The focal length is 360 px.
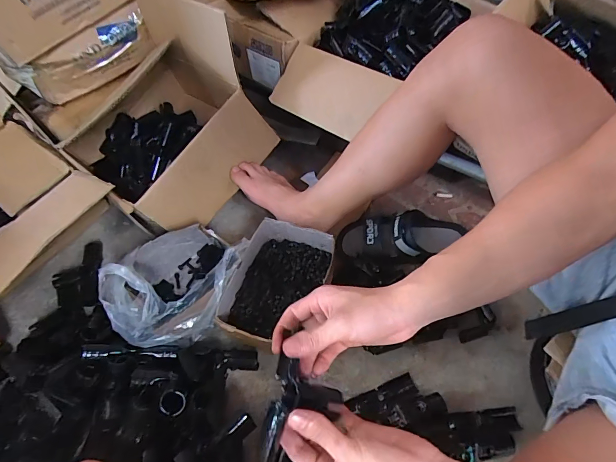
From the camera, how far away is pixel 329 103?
27.47 inches

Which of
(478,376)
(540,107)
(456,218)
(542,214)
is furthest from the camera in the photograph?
(456,218)

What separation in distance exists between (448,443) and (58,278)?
29.45 inches

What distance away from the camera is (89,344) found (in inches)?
20.87

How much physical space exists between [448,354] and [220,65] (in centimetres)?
68.1

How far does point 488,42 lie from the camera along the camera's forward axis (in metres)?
0.393

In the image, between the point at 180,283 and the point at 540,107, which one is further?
the point at 180,283

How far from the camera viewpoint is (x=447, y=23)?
0.671 metres

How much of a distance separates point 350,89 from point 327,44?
0.124 meters

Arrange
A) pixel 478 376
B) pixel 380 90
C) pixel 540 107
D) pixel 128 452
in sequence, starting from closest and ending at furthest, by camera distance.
pixel 540 107 → pixel 128 452 → pixel 478 376 → pixel 380 90

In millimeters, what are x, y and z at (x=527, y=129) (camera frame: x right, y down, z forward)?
(247, -114, 401)

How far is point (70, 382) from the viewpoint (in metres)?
0.502

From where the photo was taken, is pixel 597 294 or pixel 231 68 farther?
pixel 231 68

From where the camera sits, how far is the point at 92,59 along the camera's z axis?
783 mm

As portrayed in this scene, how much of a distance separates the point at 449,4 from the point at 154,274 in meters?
0.771

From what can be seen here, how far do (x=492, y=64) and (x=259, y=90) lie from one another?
0.682 m

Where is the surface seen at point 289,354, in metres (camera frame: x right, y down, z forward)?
(-0.017, 0.116, 0.336)

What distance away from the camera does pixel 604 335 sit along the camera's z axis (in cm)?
38.2

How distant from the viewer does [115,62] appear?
81.6cm

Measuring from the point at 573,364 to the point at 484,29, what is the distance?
394mm

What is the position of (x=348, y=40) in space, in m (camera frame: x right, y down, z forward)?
(0.077, -0.366, 0.685)

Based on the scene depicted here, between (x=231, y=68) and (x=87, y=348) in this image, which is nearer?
(x=87, y=348)

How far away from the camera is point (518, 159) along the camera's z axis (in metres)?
0.414
